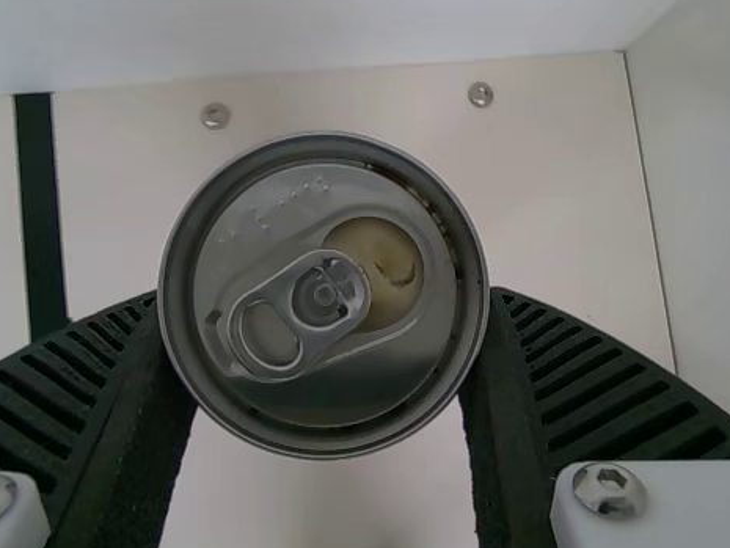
Q1. distance from camera to the spot at (2, 355)? Roughly is fine.
A1. Around 293 mm.

Q2. I want to know how far the spot at (217, 241) is from the camera. Roughly is fine.
A2. That's 105 mm.

Q3. Figure out whether the spot at (35, 288) or the spot at (233, 212) is nearer the camera.
A3. Should be the spot at (233, 212).

